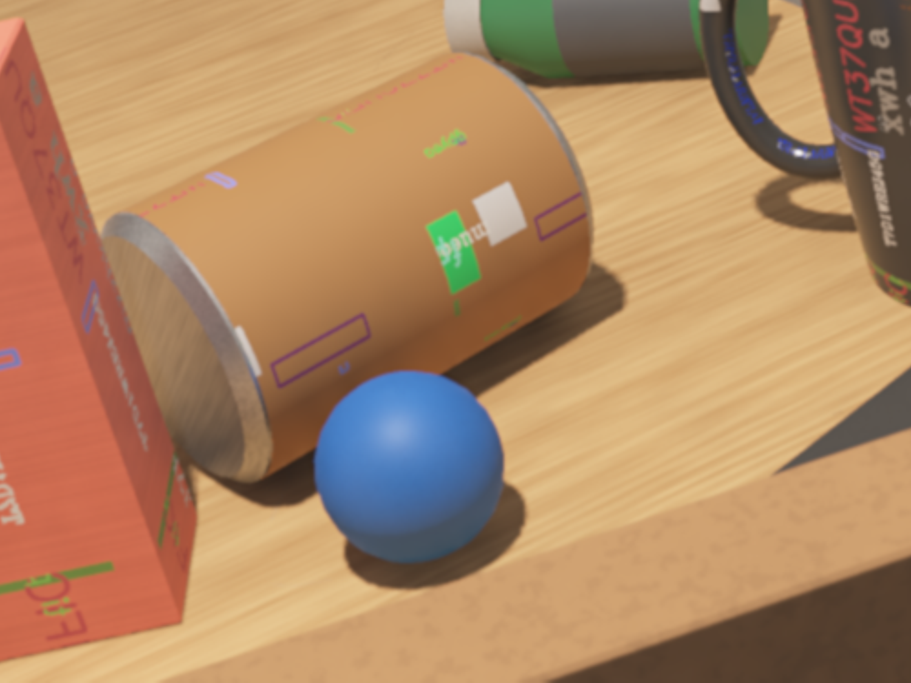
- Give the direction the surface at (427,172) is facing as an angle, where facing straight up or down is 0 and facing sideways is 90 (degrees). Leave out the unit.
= 45
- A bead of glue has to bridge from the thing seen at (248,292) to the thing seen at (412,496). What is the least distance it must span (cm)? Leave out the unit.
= 1.4
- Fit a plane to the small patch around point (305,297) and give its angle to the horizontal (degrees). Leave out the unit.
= 66
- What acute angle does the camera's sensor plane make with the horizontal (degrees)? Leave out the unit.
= 61
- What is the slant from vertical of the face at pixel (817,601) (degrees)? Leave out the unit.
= 0
